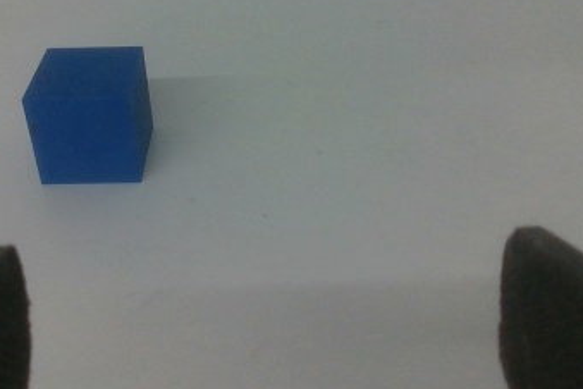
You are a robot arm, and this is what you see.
From the camera's view, which side of the gripper, right or left, is the same side the blue cube @ (86, 95) is on?
Left.

To tow the blue cube @ (86, 95) further from the centre of the photo, which side of it should the rope be tied to, left or right?
Left.

